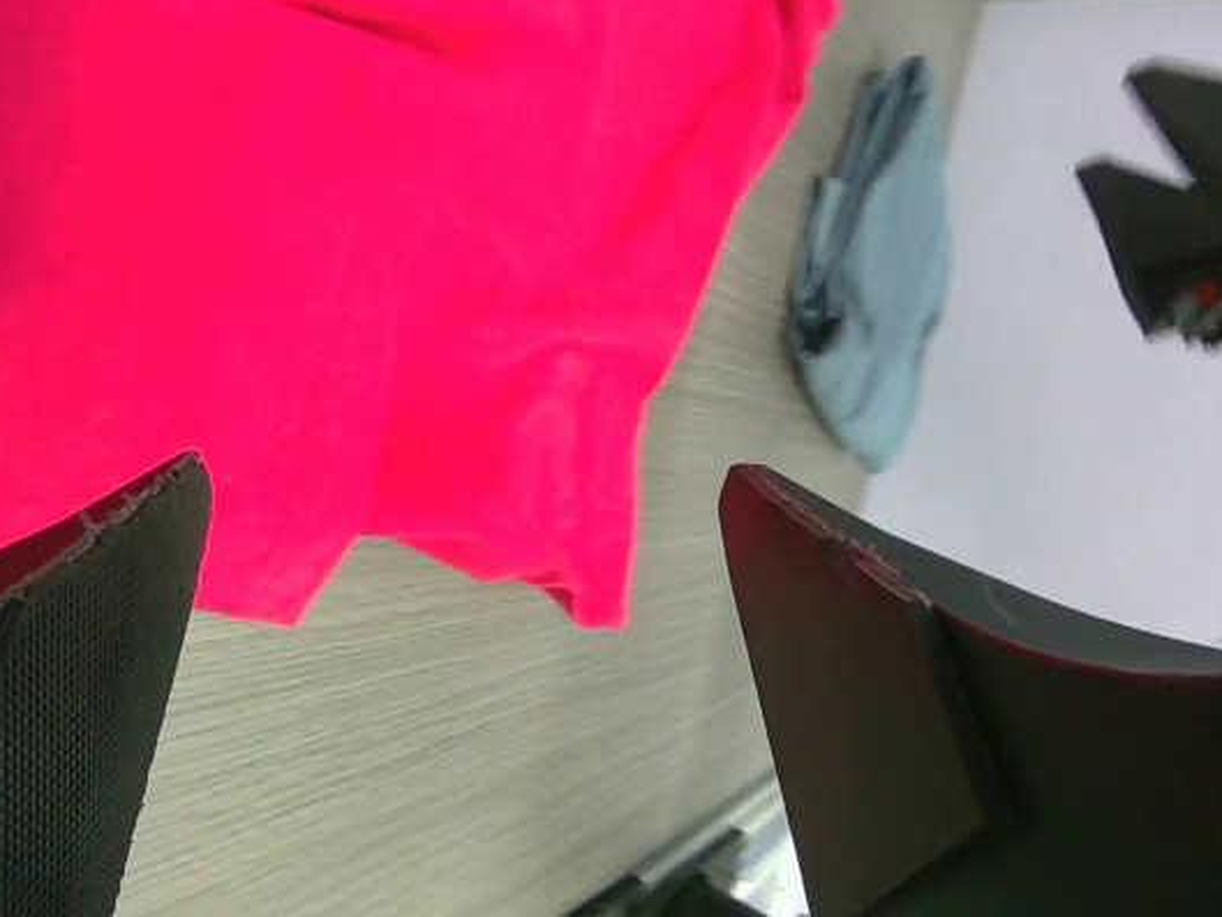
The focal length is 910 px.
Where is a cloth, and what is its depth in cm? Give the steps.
Pixel: (876, 241)
Edge pixels: (836, 436), (920, 59)
Size in the image = √((920 - 836)² + (436 - 59)²) = 386 px
Physical size ≈ 25.0 cm
Distance = focal length · physical size / size in the image = 910 · 25.0 / 386 = 58.9 cm
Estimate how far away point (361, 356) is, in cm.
26.7
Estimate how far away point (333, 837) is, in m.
0.311
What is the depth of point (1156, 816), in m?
0.059
